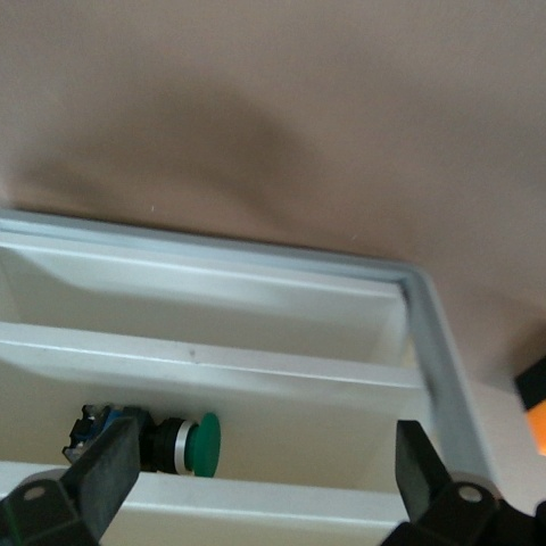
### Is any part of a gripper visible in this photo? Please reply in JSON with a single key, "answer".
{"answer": "yes"}

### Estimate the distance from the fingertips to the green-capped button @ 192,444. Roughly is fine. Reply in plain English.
Looks like 4 inches.

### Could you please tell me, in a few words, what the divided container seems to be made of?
Probably plastic or painted metal

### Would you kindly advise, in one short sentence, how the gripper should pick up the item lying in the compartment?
Grip it gently around its middle and lift it straight up, clear of the dividers.

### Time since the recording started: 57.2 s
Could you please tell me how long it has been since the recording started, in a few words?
57.2 seconds

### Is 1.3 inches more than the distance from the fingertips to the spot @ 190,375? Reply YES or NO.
NO

